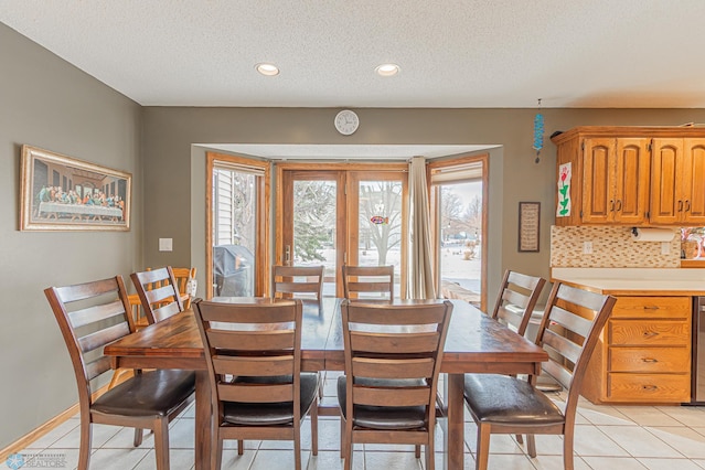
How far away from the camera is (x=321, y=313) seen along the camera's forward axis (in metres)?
2.26

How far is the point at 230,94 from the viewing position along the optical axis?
3080 mm

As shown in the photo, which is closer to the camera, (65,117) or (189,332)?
(189,332)

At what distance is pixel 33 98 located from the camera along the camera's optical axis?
7.35 feet

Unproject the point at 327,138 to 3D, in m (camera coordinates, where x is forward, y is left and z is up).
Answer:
(3.40, 0.24, 0.92)

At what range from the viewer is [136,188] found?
328cm

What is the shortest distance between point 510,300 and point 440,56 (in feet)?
5.44

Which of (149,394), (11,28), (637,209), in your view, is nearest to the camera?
(149,394)

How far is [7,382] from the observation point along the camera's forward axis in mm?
2098

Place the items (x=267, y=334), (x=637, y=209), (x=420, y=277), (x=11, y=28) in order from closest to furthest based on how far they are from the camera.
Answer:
(x=267, y=334) → (x=11, y=28) → (x=637, y=209) → (x=420, y=277)

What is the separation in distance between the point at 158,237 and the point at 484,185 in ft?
10.5

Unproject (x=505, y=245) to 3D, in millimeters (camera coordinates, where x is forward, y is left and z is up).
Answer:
(3353, -1443, -98)

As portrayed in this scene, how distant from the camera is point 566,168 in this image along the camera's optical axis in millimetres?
3150

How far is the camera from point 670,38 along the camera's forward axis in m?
2.14

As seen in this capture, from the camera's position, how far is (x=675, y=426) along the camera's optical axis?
244 centimetres

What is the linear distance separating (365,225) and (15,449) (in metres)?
3.26

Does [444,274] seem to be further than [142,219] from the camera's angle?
Yes

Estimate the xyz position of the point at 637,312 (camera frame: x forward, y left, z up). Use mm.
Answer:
(2642, -2112, -577)

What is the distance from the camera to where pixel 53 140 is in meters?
2.38

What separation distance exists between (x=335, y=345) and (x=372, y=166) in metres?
2.78

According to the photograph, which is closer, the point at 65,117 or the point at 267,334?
the point at 267,334

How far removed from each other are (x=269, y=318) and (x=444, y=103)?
8.74 ft

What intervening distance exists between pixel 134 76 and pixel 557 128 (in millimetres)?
3643
